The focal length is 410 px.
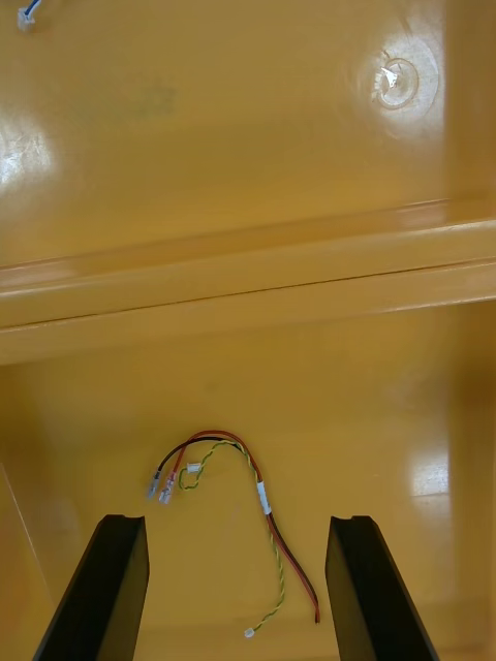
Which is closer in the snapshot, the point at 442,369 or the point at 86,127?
the point at 86,127

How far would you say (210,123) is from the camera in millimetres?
196

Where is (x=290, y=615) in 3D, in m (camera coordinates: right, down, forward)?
(0.036, 0.201, 0.284)

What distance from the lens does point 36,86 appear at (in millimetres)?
193

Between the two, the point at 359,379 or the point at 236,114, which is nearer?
the point at 236,114

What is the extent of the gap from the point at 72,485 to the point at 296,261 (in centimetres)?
20.7

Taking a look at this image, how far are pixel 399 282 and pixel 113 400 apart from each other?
171 millimetres

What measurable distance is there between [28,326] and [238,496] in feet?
0.545

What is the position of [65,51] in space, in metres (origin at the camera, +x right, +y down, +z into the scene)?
(-0.081, -0.131, 0.188)

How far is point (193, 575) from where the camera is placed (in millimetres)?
276

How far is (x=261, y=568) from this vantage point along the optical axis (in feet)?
0.896

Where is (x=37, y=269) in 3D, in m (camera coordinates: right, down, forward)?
(-0.100, -0.030, 0.201)

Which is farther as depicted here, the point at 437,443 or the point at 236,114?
the point at 437,443

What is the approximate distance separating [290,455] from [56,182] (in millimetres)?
201

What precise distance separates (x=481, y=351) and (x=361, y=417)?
7.6 centimetres

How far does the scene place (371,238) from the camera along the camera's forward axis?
14.9 cm

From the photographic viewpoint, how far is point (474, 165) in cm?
20.0

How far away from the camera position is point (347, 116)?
19.4 centimetres

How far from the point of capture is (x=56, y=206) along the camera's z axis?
0.686 feet

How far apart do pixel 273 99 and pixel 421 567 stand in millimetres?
300

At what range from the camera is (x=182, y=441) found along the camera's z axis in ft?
0.810
